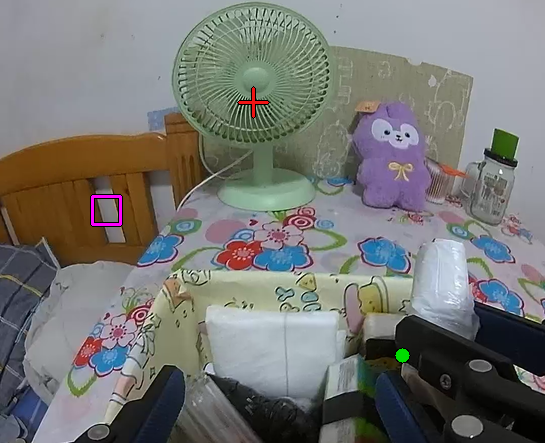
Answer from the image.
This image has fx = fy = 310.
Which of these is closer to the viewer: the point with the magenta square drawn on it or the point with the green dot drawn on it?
the point with the green dot drawn on it
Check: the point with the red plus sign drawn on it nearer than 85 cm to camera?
yes
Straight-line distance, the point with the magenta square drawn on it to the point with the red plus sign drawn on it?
53.1 cm
